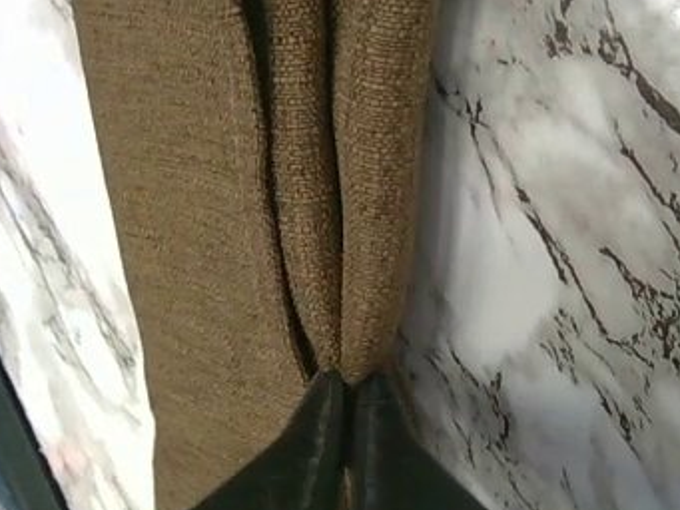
Question: How much farther into the scene does the spot at (x=62, y=64) lie than the spot at (x=543, y=463)?
[A] 15.6 inches
[B] 5.3 inches
[C] 3.1 inches
[D] 9.1 inches
Answer: C

Question: Seen from the camera, which is farther off, the spot at (x=170, y=333) or the spot at (x=204, y=134)?
[A] the spot at (x=204, y=134)
[B] the spot at (x=170, y=333)
Answer: B

Question: Give the 3D distance separating the spot at (x=148, y=429) and the spot at (x=84, y=273).
[A] 20.8 inches
[B] 4.5 inches
[C] 2.1 inches
[D] 9.7 inches
Answer: C

Question: distance camera the spot at (x=128, y=277)
[A] 10.7 inches
[B] 7.2 inches
Answer: B

Question: Quick one: depth of the spot at (x=148, y=429)?
[A] 9.9 inches
[B] 4.8 inches
Answer: A

Question: If I'm looking through this camera, how far away is the spot at (x=84, y=273)?
[A] 13.8 inches
[B] 9.8 inches
Answer: B

